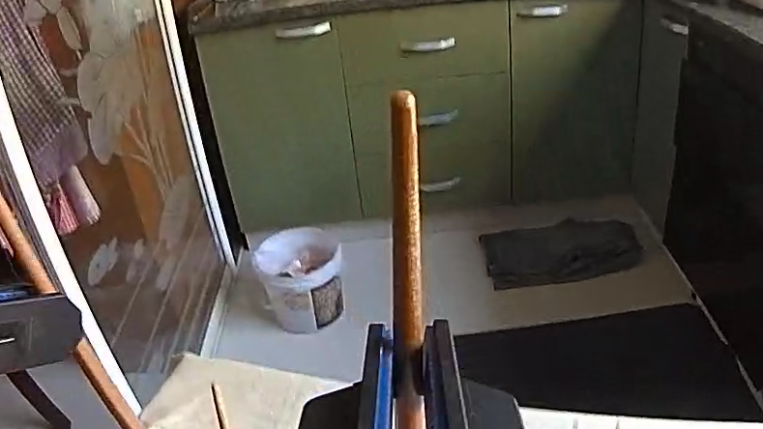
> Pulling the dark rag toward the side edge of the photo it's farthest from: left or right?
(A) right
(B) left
B
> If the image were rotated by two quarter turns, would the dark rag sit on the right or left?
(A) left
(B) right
A
